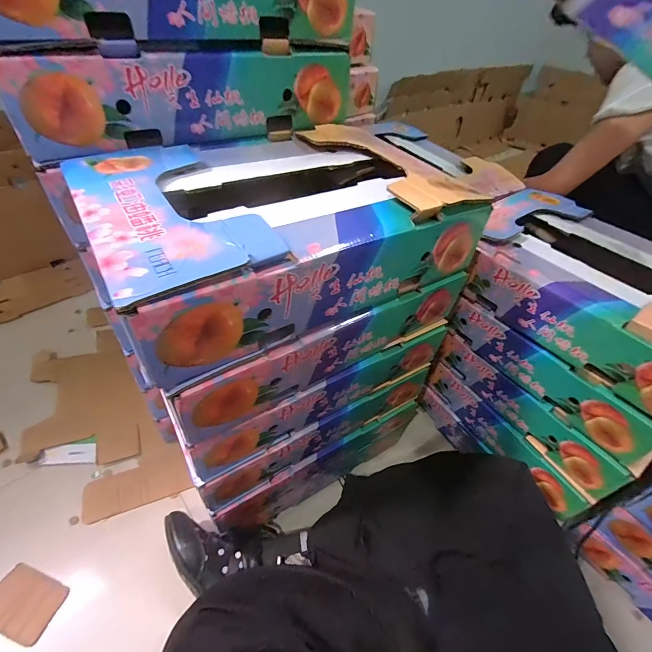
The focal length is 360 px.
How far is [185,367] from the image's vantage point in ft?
0.97

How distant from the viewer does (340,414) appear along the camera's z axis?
0.54 meters

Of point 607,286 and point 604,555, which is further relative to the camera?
point 604,555

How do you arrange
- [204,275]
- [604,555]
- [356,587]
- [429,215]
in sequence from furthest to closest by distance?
[604,555] > [356,587] > [429,215] > [204,275]

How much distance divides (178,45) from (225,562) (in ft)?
2.27

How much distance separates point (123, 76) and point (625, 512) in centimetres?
90.9

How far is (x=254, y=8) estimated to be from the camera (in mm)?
391

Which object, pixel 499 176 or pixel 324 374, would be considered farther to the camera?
pixel 499 176

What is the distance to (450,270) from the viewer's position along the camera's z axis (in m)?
0.46

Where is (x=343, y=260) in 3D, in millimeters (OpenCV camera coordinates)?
(16, -59, 325)

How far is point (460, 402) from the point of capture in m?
0.75

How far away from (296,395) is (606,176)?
91.0 centimetres

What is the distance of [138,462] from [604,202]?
121.5 cm

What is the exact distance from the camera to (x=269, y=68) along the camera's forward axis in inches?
17.11

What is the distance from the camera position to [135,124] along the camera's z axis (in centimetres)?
39.7

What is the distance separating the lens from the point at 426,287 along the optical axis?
1.469 feet

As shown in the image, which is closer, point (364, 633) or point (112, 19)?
point (112, 19)

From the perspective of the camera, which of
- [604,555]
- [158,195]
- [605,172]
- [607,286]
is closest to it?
[158,195]

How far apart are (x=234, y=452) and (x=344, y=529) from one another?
11.72 inches

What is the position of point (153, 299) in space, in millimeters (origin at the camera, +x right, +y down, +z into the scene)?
(-117, -18, 242)

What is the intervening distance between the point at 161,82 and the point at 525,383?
2.119 ft

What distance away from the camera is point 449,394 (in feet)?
2.51

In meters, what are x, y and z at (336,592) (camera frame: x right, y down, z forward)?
(0.015, 0.385, 0.515)
